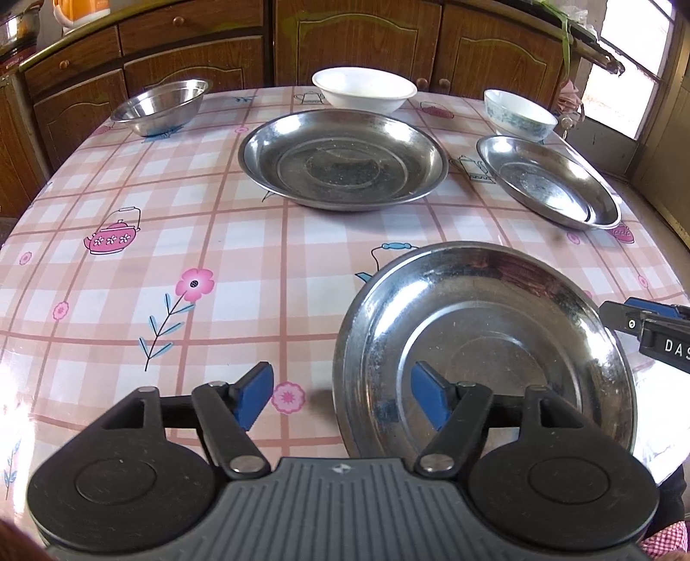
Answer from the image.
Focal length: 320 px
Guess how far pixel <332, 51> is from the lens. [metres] 0.577 m.
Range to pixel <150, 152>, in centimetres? 34.6 cm.
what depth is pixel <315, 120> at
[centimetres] 35.9 cm.
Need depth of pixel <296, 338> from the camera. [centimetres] 20.4 cm.
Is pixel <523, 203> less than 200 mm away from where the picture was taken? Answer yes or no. No.
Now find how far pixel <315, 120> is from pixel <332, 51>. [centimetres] 39.9 cm.
